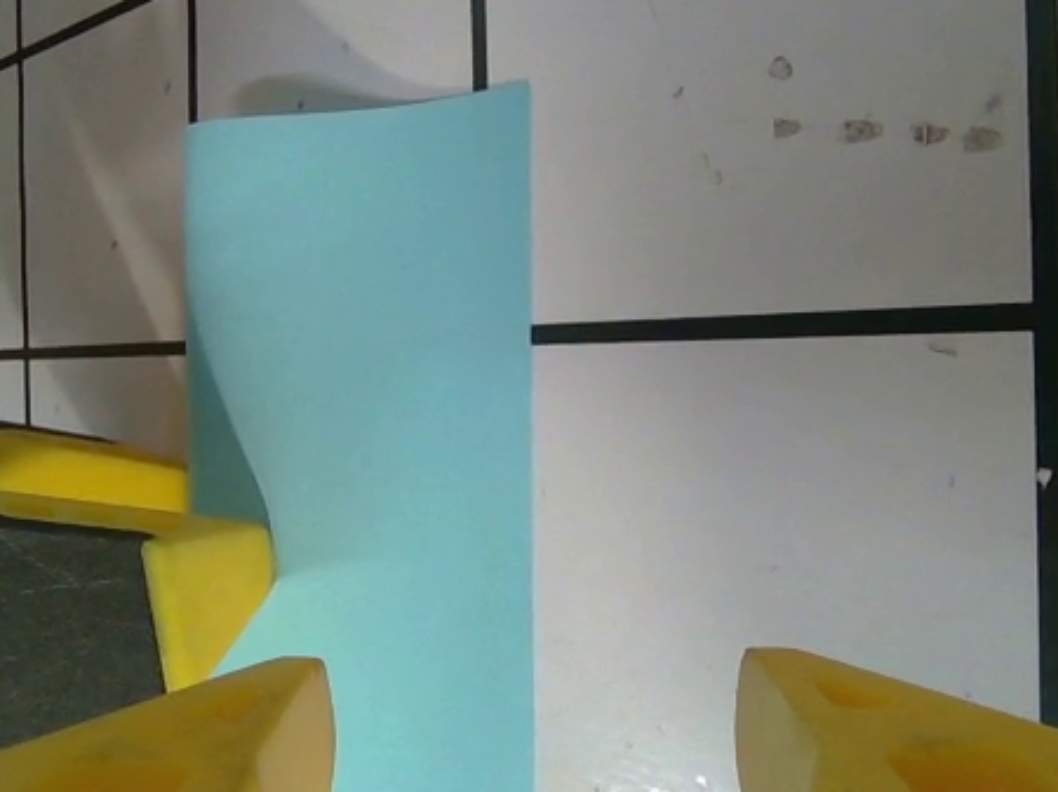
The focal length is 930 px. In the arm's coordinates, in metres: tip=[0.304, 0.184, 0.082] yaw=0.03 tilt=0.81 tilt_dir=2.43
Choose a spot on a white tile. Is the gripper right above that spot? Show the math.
White tile: pixel (104, 97)
Spot straight below the gripper: (800, 588)
Error right in the picture: about -0.204 m
Error up in the picture: about 0.125 m
Picture right, in the arm's axes = (cos(yaw), sin(yaw)) = (cos(0.03), sin(0.03)) = (1.000, 0.030)
Picture up, in the arm's axes = (-sin(yaw), cos(yaw)) = (-0.030, 1.000)
Move = error right * picture right + error up * picture up = -0.204 * (1.000, 0.030) + 0.125 * (-0.030, 1.000) = (-0.208, 0.119) m
New position = tip + move = (0.304, 0.184) + (-0.208, 0.119) = (0.096, 0.303) m
Length of the move = sqrt((-0.208)^2 + 0.119^2) = 0.240 m
Lined up (within 0.02 m)? 0.240 >= 0.02, so no
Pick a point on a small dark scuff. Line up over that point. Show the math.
Small dark scuff: pixel (856, 128)
Spot straight below the gripper: (800, 588)
Error right in the picture: about 0.012 m
Error up in the picture: about 0.072 m
Picture right, in the arm's axes = (cos(yaw), sin(yaw)) = (cos(0.03), sin(0.03)) = (1.000, 0.030)
Picture up, in the arm's axes = (-sin(yaw), cos(yaw)) = (-0.030, 1.000)
Move = error right * picture right + error up * picture up = 0.012 * (1.000, 0.030) + 0.072 * (-0.030, 1.000) = (0.010, 0.072) m
New position = tip + move = (0.304, 0.184) + (0.010, 0.072) = (0.314, 0.256) m
Length of the move = sqrt(0.010^2 + 0.072^2) = 0.073 m
Lined up before moving (within 0.02 m)? 0.073 >= 0.02, so no
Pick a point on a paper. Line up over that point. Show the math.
Paper: pixel (356, 238)
Spot straight below the gripper: (800, 588)
Error right in the picture: about -0.099 m
Error up in the picture: about 0.069 m
Picture right, in the arm's axes = (cos(yaw), sin(yaw)) = (cos(0.03), sin(0.03)) = (1.000, 0.030)
Picture up, in the arm's axes = (-sin(yaw), cos(yaw)) = (-0.030, 1.000)
Move = error right * picture right + error up * picture up = -0.099 * (1.000, 0.030) + 0.069 * (-0.030, 1.000) = (-0.101, 0.066) m
New position = tip + move = (0.304, 0.184) + (-0.101, 0.066) = (0.203, 0.250) m
Length of the move = sqrt((-0.101)^2 + 0.066^2) = 0.121 m
Lined up before moving (within 0.02 m)? 0.121 >= 0.02, so no
